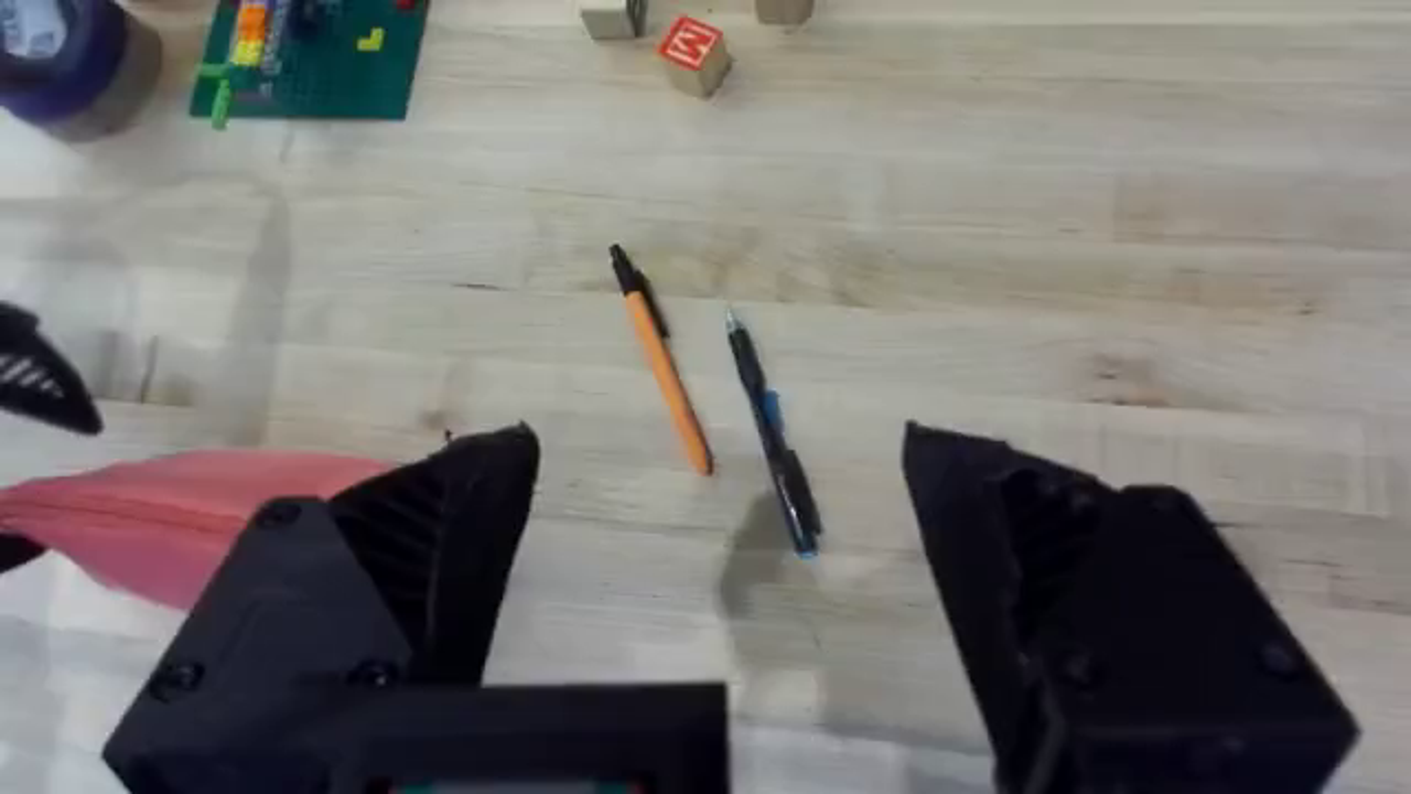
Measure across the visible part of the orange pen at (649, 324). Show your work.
Actual span ≈ 14.7 cm
Endpoints: (616, 244), (710, 473)
Span in the image = √((710 − 616)² + (473 − 244)²) = 248 px
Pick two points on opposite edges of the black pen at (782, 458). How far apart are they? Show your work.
Actual span ≈ 13.3 cm
Endpoints: (739, 322), (812, 553)
Span in the image = √((812 − 739)² + (553 − 322)²) = 242 px
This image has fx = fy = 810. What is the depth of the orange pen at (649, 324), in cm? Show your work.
Distance from the camera = focal length × actual span / span in the image = 810 × 14.7 / 248 = 48.0 cm
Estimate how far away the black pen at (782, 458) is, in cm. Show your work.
Distance from the camera = focal length × actual span / span in the image = 810 × 13.3 / 242 = 44.5 cm
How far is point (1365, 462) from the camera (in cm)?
39.5
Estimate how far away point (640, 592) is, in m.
0.43
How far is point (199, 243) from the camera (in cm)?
53.1
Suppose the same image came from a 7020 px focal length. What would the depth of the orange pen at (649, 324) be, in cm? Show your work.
Distance from the camera = focal length × actual span / span in the image = 7020 × 14.7 / 248 = 416.1 cm
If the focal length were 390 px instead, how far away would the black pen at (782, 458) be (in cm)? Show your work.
Distance from the camera = focal length × actual span / span in the image = 390 × 13.3 / 242 = 21.4 cm
